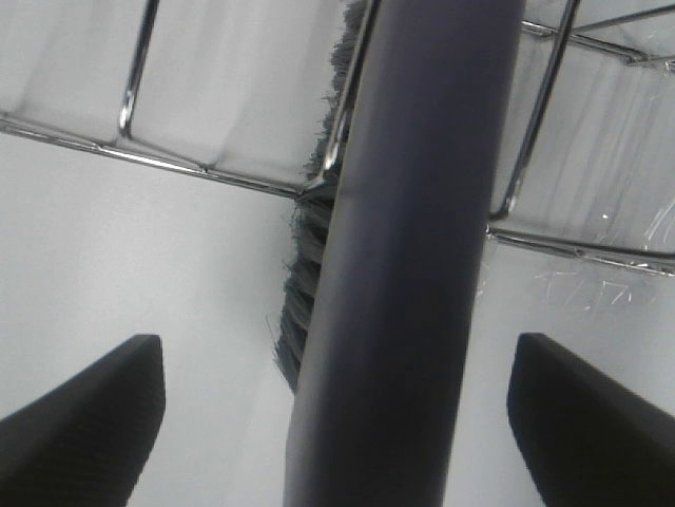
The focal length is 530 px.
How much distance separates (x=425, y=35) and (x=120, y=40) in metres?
0.143

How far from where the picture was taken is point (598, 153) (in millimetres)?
213

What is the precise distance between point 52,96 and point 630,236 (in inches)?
9.10

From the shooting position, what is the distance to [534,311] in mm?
219

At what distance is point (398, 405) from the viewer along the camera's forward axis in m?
0.091

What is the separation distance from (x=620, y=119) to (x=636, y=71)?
0.064 ft

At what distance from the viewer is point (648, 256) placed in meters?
0.219

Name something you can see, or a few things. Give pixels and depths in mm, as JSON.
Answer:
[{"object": "handle", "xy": [411, 265], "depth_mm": 92}]

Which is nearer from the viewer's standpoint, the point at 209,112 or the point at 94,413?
the point at 94,413

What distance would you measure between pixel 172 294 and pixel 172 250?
1.7cm

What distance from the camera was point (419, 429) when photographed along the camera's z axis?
0.091m

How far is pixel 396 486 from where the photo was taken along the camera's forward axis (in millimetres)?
90

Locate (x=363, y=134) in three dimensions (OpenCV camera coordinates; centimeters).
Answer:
(0.5, -2.0, 10.4)

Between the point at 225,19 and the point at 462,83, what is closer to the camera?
the point at 462,83

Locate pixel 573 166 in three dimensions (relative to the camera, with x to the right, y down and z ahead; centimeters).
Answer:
(9.4, -2.8, 21.3)

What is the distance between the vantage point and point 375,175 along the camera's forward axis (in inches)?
3.84

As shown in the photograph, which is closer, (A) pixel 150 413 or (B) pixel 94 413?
(B) pixel 94 413

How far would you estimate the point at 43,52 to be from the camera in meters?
0.194
